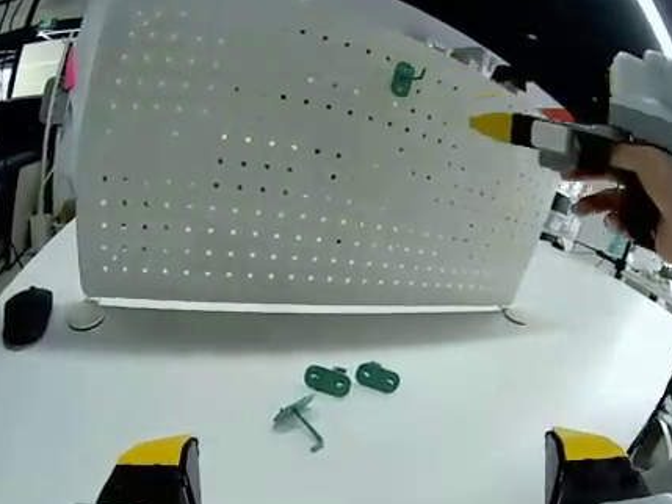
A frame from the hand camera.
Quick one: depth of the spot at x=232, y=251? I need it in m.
0.369

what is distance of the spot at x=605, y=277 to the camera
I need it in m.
1.296

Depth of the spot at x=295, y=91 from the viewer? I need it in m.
0.323

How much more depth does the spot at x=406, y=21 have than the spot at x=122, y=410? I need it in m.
2.319

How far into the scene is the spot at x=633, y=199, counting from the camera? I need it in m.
0.185

